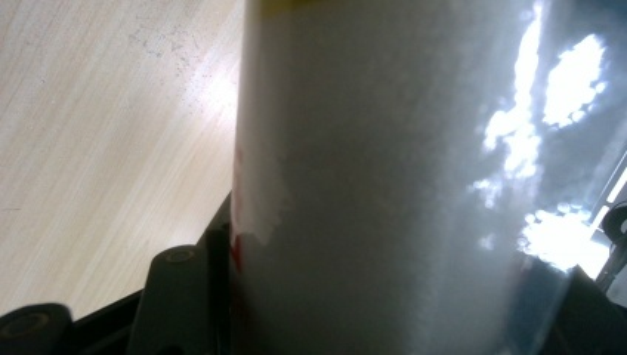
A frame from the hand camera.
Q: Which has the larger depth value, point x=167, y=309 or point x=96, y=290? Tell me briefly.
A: Point x=96, y=290 is further.
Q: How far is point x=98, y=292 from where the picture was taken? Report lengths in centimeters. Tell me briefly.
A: 21.4 cm, roughly.
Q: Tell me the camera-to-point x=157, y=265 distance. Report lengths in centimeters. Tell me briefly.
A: Somewhere near 7.0 cm.
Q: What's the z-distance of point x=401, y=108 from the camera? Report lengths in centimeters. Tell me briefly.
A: I'd estimate 4.9 cm.
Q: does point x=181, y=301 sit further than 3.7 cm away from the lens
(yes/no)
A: yes
